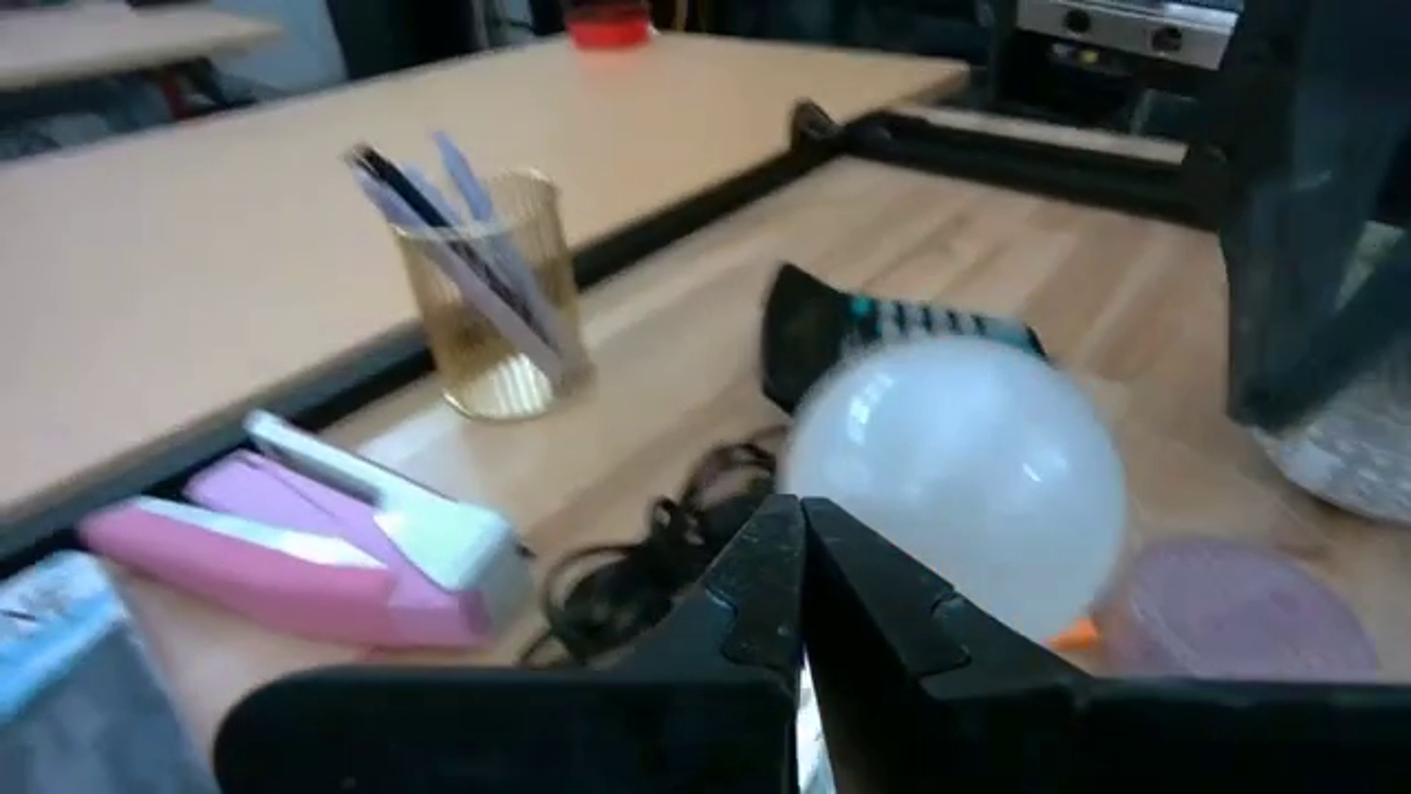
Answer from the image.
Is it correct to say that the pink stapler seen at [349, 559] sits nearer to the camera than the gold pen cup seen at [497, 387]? Yes.
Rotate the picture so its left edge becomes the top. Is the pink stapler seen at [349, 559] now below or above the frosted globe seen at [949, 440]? Above.
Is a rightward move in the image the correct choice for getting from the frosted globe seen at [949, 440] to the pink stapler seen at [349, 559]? No.
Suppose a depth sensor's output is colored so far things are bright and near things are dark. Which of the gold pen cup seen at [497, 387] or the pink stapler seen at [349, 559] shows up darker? The pink stapler.
